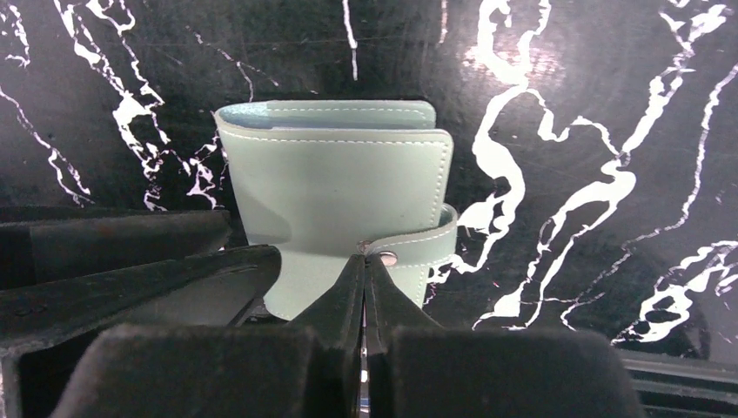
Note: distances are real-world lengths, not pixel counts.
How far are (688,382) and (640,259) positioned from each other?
130 millimetres

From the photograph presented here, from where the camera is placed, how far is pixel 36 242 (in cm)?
11.4

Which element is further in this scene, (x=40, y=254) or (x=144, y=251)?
(x=144, y=251)

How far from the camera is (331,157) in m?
0.125

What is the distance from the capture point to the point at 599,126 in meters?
0.130

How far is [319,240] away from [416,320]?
7.5cm

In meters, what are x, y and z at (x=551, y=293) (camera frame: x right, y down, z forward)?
(0.089, 0.040, 0.184)

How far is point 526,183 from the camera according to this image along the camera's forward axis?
0.480ft

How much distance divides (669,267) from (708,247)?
0.016 m

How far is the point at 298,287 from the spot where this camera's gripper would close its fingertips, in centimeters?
4.1

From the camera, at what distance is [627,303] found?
185 mm

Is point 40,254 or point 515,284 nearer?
point 40,254

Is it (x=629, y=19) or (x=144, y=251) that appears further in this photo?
(x=144, y=251)

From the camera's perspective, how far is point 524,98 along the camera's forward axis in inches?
4.97

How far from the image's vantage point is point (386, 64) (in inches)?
4.82

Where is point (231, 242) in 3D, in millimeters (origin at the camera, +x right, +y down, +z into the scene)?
(-65, 14, 176)

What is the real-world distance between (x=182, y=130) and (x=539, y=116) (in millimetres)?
130

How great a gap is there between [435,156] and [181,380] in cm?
10.7

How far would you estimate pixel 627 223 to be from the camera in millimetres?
155

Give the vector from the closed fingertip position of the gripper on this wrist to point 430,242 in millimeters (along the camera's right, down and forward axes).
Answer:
(26, -7, -1)

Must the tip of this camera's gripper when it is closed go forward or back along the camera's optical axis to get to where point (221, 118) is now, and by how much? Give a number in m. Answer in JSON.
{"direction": "back", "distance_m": 0.022}

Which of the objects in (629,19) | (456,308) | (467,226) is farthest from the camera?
(456,308)

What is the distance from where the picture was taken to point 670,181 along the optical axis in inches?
5.57

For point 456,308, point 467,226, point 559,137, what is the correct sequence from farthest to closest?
point 456,308 > point 467,226 > point 559,137

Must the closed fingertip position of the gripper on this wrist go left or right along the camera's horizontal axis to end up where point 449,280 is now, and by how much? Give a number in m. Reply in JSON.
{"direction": "right", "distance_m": 0.040}

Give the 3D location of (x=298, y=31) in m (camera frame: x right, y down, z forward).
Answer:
(-0.023, -0.057, 0.118)

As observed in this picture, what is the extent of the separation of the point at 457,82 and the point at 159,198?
0.434 feet
